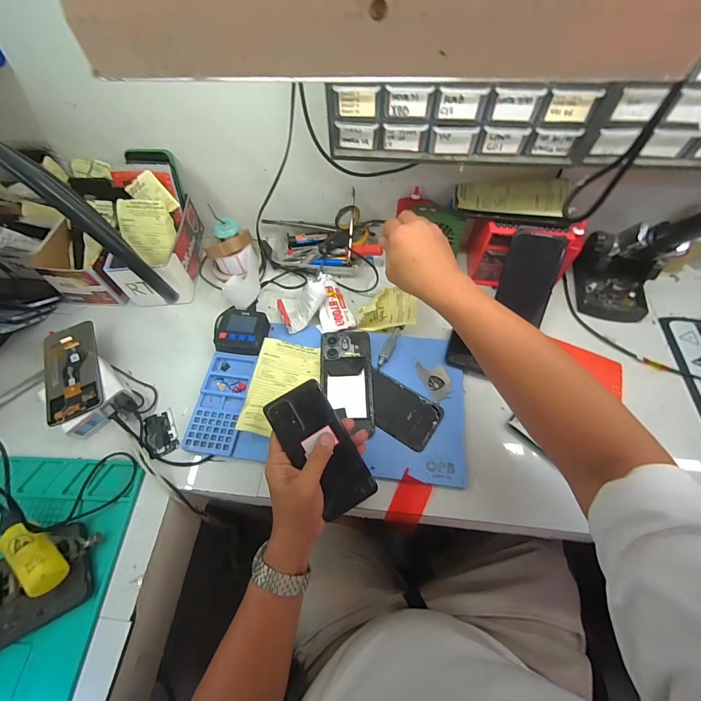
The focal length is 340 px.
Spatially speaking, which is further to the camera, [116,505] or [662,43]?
[116,505]

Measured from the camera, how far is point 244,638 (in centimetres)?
35.9

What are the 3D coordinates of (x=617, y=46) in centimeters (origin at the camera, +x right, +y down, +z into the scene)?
(13.2, -15.0, 16.6)

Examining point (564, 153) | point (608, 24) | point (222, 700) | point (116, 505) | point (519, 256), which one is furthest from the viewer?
point (519, 256)

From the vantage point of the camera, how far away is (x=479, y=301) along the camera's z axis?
0.381m

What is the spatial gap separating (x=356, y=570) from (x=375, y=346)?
0.378m

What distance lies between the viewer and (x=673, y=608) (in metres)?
0.215

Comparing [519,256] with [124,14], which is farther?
[519,256]

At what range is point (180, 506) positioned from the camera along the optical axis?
17.93 inches

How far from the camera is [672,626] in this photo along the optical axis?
21.4cm

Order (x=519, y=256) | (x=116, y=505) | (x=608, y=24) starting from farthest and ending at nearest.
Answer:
(x=519, y=256)
(x=116, y=505)
(x=608, y=24)

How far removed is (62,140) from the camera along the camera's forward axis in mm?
547

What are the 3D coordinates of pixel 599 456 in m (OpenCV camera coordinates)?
(0.226, 0.096, 0.306)

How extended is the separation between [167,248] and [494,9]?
1.704ft

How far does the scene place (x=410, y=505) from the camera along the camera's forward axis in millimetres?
428

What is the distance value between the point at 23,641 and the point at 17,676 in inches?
1.20

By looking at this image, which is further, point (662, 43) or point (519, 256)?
point (519, 256)

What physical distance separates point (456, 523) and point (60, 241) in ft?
2.458

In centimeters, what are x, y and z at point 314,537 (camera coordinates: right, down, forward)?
(-4.1, 21.2, 38.2)

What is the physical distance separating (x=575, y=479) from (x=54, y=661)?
22.45 inches

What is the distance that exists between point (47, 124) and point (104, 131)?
9.1 centimetres

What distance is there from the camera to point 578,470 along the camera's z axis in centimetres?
32.2

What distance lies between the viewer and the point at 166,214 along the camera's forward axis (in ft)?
1.698
